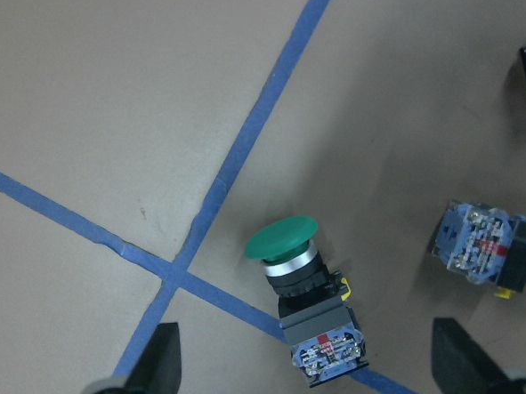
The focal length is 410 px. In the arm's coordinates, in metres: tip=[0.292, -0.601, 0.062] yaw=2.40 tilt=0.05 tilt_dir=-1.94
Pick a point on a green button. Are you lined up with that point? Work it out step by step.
Green button: at (295, 261)
Going straight down, the gripper lands at: (298, 296)
Offset right in the image ≈ -0.001 m
Offset up in the image ≈ 0.018 m
Image right, in the arm's axes = (cos(yaw), sin(yaw)) = (cos(2.40), sin(2.40)) = (-0.737, 0.675)
Image up, in the arm's axes = (-sin(yaw), cos(yaw)) = (-0.675, -0.737)
Move = offset right * image right + offset up * image up = -0.001 * (-0.737, 0.675) + 0.018 * (-0.675, -0.737) = (-0.011, -0.014) m
Goal = tip + move = (0.292, -0.601) + (-0.011, -0.014) = (0.281, -0.615) m
Length of the move = sqrt((-0.011)^2 + (-0.014)^2) = 0.018 m
Lined up (within 0.02 m)? 0.018 < 0.02, so yes
